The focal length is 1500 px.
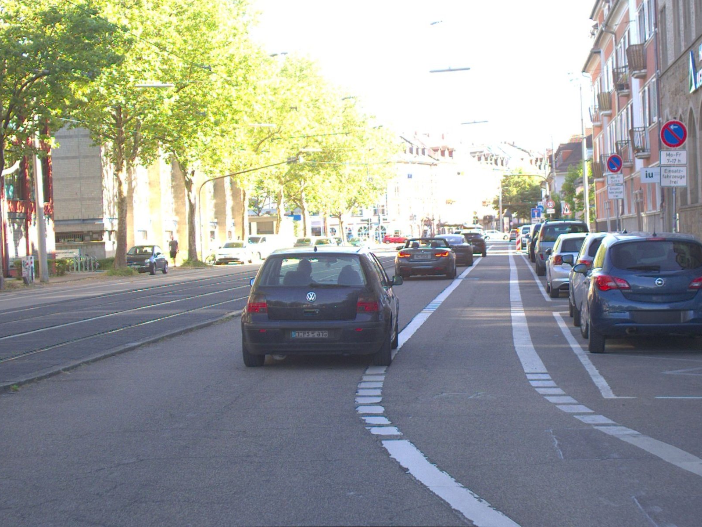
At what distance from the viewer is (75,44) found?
50.8 meters

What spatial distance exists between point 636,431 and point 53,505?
4.87 metres

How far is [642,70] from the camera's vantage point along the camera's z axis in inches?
2599

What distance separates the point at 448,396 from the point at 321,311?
8.99ft

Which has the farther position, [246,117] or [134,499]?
[246,117]

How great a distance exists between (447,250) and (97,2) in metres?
14.7

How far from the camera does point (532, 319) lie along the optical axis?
25045 mm

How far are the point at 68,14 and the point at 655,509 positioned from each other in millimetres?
42454

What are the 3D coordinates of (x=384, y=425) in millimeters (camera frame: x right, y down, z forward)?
(265, 1272, 11908)

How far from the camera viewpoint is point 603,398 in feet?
44.9

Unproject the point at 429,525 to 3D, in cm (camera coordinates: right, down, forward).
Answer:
(41, 135, 784)

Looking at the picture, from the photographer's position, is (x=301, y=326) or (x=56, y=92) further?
(x=56, y=92)

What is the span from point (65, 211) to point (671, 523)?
71.1m

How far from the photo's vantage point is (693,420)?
12055mm

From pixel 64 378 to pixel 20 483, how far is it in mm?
6827

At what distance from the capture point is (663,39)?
5478cm

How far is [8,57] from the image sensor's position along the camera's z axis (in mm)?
49771

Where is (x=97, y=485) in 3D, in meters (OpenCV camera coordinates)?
(-1.55, 1.34, 9.19)

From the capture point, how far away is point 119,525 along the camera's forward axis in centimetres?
788

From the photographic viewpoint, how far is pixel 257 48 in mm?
75339

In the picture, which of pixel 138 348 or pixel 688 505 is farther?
pixel 138 348

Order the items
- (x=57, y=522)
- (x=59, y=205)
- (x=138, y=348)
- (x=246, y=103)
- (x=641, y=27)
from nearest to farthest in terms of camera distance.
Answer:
(x=57, y=522) < (x=138, y=348) < (x=641, y=27) < (x=246, y=103) < (x=59, y=205)

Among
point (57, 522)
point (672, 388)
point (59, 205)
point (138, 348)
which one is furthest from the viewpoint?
point (59, 205)
